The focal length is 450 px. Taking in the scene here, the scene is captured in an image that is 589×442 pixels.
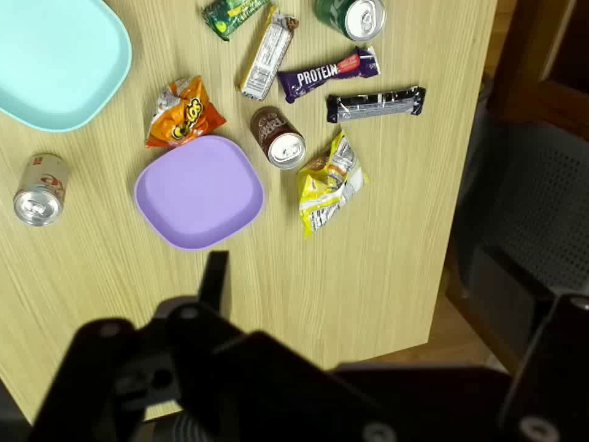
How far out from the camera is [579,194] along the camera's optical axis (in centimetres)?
102.4

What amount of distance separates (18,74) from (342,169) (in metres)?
0.478

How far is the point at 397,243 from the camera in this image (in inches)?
35.97

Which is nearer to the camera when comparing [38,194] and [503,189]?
[38,194]

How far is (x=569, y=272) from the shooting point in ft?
3.527

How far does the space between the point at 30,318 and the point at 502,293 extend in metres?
0.822

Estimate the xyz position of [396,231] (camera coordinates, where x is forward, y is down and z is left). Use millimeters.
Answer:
(894, 20, -197)

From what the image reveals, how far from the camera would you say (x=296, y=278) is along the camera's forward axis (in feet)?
2.917

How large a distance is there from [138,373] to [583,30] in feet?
5.703

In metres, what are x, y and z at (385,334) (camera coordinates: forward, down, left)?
(1.083, 0.270, -0.214)

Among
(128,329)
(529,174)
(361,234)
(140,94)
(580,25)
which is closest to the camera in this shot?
(128,329)

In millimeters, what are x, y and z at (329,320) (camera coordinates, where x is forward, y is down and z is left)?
(992, 219, -75)

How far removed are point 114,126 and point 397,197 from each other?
50.5 cm

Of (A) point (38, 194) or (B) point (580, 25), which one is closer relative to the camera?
(A) point (38, 194)

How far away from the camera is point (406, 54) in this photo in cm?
68.9

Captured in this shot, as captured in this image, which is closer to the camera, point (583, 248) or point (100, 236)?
point (100, 236)

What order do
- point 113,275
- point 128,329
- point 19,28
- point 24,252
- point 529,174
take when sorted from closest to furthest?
point 128,329
point 19,28
point 24,252
point 113,275
point 529,174

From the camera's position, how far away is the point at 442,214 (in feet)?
2.964

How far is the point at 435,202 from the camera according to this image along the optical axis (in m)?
0.879

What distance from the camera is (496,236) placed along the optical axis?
1249 mm

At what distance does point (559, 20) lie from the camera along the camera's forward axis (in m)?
1.474

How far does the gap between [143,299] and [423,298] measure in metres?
0.614

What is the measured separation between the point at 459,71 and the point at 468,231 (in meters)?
0.709
